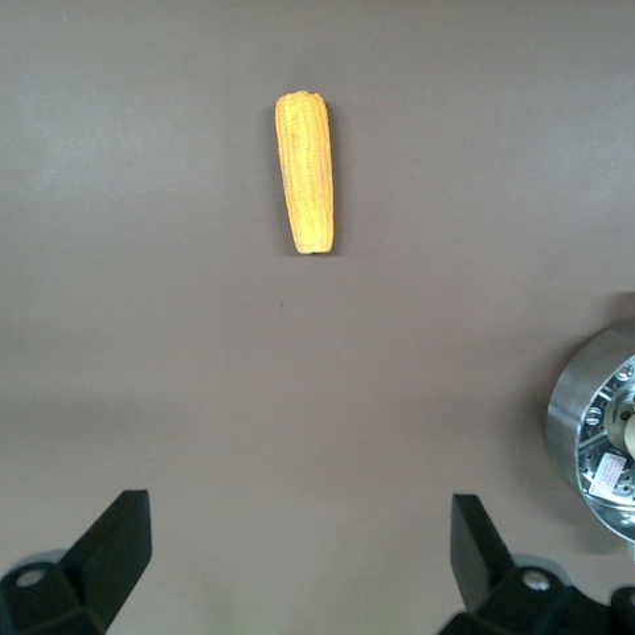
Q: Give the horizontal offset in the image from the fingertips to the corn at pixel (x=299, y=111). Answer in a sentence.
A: The left-right offset of the corn with respect to the end effector is 23 millimetres left.
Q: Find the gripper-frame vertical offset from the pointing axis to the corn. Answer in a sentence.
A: Relative to where the jaws point in the wrist view, the corn is 217 millimetres up.
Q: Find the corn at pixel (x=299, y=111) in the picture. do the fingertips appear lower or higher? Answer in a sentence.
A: In the picture, the fingertips appear lower than the corn at pixel (x=299, y=111).
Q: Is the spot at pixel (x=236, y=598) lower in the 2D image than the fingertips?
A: Yes.
